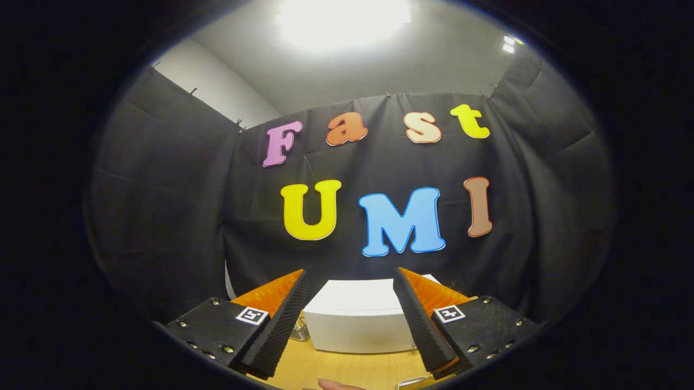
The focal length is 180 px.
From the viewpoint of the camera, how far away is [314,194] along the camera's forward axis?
79.5cm

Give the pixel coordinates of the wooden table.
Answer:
(347, 371)

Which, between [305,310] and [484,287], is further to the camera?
[484,287]

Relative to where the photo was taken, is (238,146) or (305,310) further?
(238,146)

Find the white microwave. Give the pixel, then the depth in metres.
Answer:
[358,319], 0.343 metres

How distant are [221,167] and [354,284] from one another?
41.52 inches

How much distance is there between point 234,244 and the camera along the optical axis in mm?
816

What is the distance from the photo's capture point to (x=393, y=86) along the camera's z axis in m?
1.76

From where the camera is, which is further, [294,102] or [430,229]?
[294,102]

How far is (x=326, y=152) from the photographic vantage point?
2.802 feet

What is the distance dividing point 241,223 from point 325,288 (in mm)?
628

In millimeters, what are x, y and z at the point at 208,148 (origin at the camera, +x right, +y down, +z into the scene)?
(-874, -379, 775)

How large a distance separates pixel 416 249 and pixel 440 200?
0.25m

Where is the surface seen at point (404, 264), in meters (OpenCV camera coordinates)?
(0.209, 0.284, 0.643)

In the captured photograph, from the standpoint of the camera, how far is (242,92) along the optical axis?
142.2cm

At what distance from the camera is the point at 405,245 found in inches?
25.86

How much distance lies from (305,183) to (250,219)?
0.37 meters

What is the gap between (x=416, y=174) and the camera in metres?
0.72

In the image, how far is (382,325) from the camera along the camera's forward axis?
0.33m
